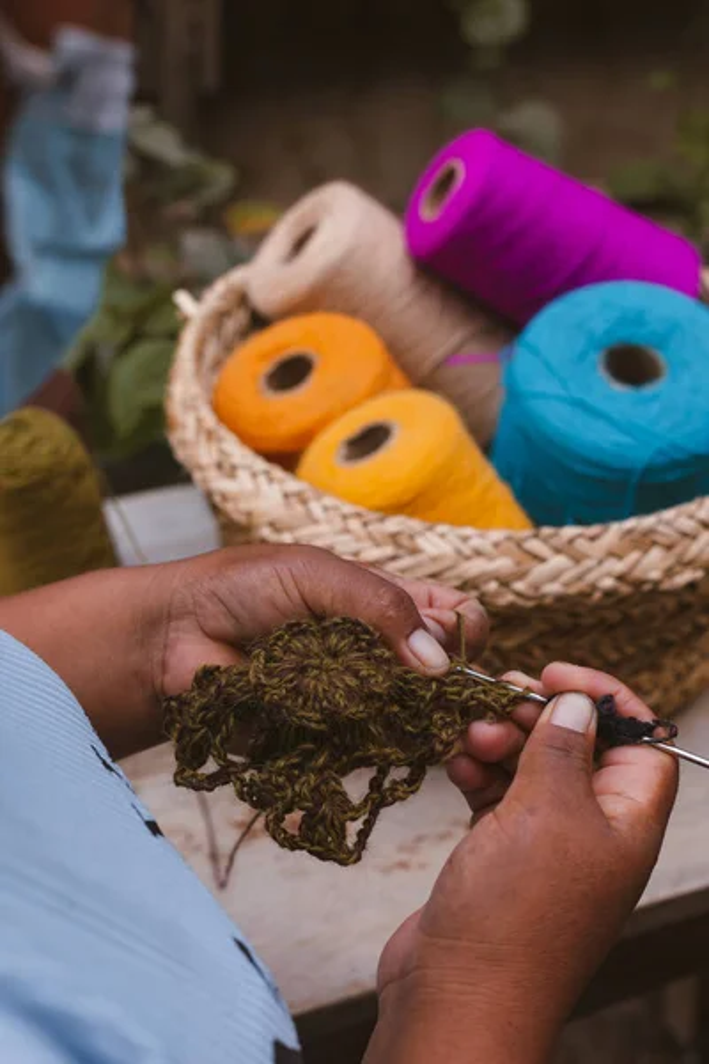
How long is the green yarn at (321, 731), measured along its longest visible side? 0.115 meters.
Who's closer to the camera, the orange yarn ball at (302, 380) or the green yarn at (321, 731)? The green yarn.
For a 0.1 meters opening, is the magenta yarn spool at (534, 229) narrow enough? Yes.
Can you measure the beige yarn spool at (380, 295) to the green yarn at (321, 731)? 0.324 meters.
